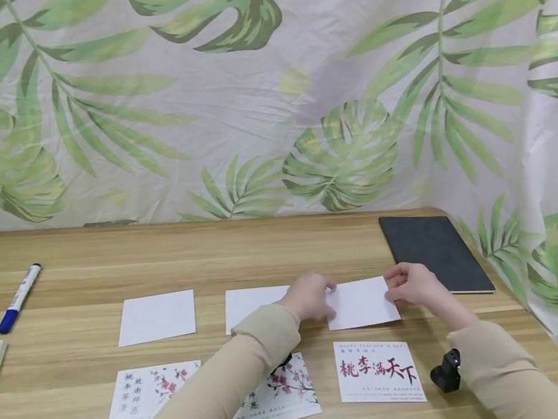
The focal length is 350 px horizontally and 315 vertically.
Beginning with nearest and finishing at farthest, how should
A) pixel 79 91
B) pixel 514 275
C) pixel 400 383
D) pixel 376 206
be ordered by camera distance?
pixel 400 383 < pixel 79 91 < pixel 514 275 < pixel 376 206

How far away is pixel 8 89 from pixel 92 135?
0.128 m

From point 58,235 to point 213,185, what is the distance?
0.332 m

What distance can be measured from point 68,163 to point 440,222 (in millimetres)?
736

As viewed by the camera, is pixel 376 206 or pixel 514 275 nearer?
pixel 514 275

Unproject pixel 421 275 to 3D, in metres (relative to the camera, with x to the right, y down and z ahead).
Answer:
(0.207, 0.106, 0.506)

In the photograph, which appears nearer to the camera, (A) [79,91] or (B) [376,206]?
(A) [79,91]

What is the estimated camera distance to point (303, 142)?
0.669 meters

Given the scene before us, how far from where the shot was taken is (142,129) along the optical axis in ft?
2.031

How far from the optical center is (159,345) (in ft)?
1.647

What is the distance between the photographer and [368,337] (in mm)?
522

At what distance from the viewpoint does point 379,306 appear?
0.550 m

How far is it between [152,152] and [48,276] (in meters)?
0.301

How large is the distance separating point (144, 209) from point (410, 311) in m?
0.543

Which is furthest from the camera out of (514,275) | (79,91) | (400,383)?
(514,275)

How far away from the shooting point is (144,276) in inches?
23.98

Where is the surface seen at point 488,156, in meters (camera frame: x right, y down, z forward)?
(0.384, -0.109, 0.645)

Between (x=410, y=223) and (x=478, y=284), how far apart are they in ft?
0.648

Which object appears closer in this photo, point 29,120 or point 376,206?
point 29,120

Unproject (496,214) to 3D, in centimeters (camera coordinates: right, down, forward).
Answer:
(40.9, 1.0, 65.8)

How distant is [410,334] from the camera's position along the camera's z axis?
0.526m

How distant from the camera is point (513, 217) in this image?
0.612 meters

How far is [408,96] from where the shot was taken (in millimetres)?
615
